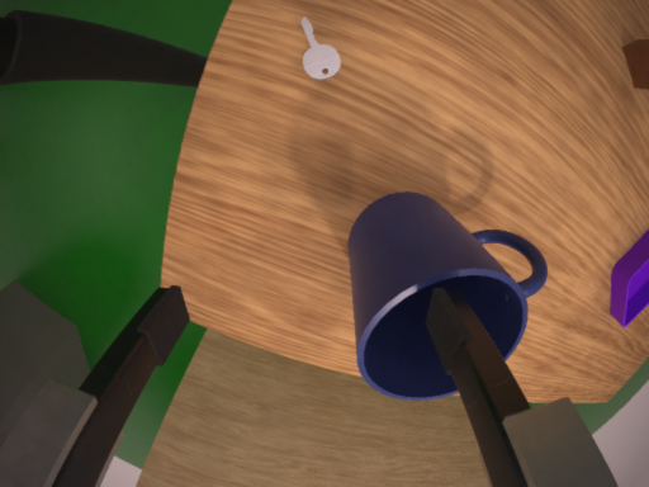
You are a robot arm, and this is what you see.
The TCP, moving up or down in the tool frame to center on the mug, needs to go 0.013 m up.
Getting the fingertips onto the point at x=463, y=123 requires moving 0.105 m right, 0.073 m up and 0.107 m forward.
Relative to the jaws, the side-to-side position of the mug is 0.047 m right.
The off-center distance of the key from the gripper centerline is 0.003 m right.
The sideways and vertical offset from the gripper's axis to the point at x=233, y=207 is 0.062 m left and 0.007 m up.
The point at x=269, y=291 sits 0.138 m from the gripper's fingertips.
